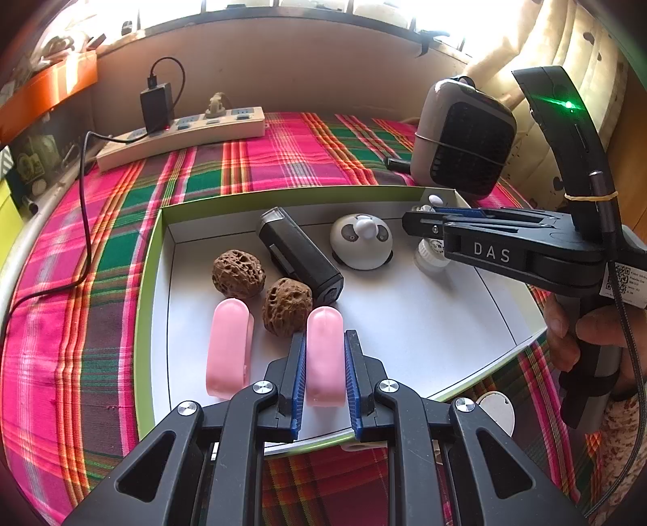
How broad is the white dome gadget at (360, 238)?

My estimate is 4.3 centimeters.

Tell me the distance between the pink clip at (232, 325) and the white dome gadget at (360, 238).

approx 9.6 centimeters

